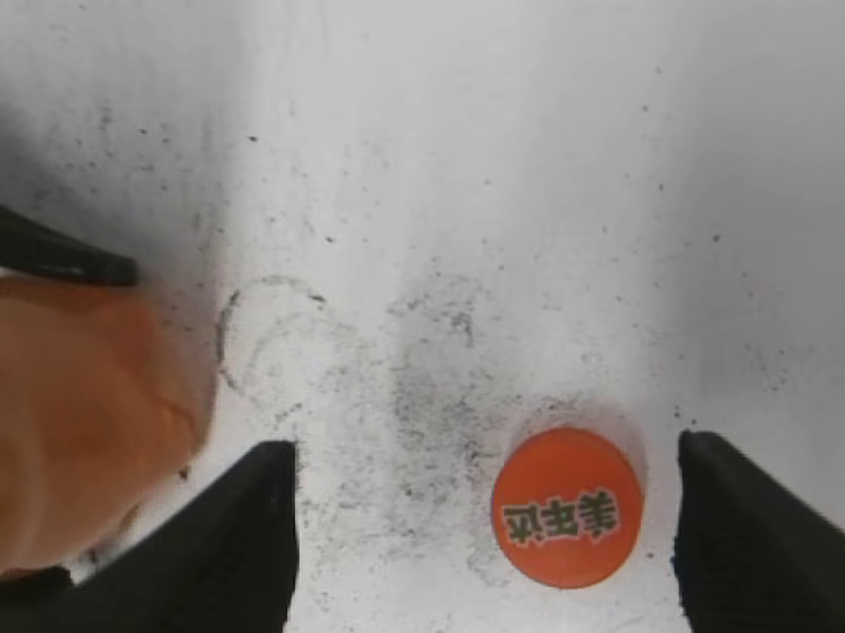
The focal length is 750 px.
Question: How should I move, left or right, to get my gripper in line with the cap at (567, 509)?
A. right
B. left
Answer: A

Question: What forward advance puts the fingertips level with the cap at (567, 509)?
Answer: 13 mm

